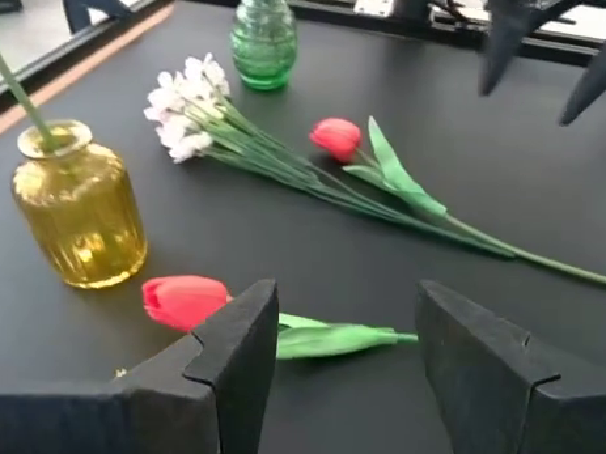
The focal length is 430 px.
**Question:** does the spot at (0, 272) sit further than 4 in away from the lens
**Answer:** yes

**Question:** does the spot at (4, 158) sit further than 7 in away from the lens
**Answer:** yes

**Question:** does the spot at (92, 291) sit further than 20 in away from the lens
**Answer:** no

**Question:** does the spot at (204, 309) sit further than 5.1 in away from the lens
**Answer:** yes

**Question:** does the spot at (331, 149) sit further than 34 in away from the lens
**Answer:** no

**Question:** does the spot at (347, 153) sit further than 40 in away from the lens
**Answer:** no

